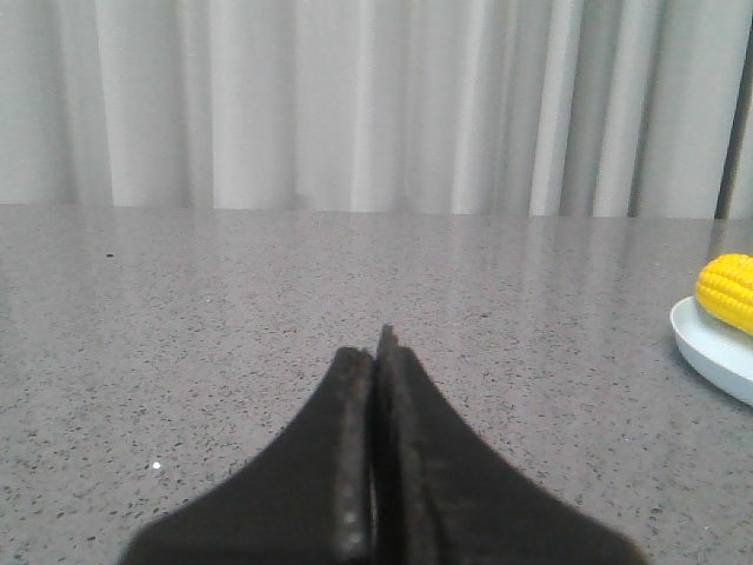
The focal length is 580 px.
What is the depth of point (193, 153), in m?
0.750
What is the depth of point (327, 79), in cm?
71.3
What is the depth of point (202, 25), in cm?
69.1
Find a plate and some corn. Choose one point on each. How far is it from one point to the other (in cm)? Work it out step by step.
Plate: pixel (720, 338), depth: about 39.6 cm
Corn: pixel (725, 279), depth: about 39.0 cm
Gap in the image plane: about 4.0 cm
Depth gap = 39.6 - 39.0 = 0.6 cm
Distance = sqrt(gap in the image plane^2 + depth gap^2) = sqrt(4.0^2 + 0.6^2) = 4.0 cm
